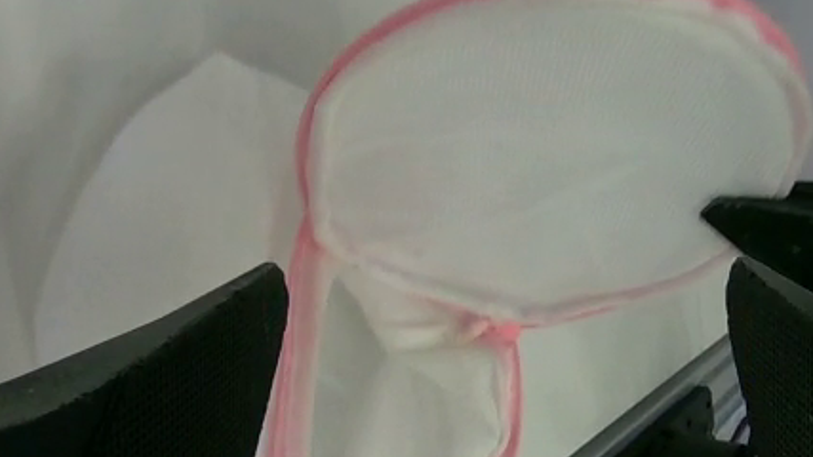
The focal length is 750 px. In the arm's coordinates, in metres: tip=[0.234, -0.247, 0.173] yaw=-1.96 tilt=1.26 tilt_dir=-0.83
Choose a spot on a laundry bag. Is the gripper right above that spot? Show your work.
Laundry bag: at (516, 151)
Where the gripper would land: (105, 287)
Gap right in the image ~ 0.062 m
Gap up in the image ~ 0.042 m
Image right, in the arm's axes = (cos(yaw), sin(yaw)) = (cos(-1.96), sin(-1.96)) = (-0.379, -0.925)
Image up, in the arm's axes = (-sin(yaw), cos(yaw)) = (0.925, -0.379)
Move = gap right * image right + gap up * image up = 0.062 * (-0.379, -0.925) + 0.042 * (0.925, -0.379) = (0.015, -0.073) m
Goal = tip + move = (0.234, -0.247) + (0.015, -0.073) = (0.249, -0.320) m
Distance to move = sqrt(0.015**2 + (-0.073)**2) = 0.075 m
Lined up (within 0.02 m)? 0.075 >= 0.02, so no
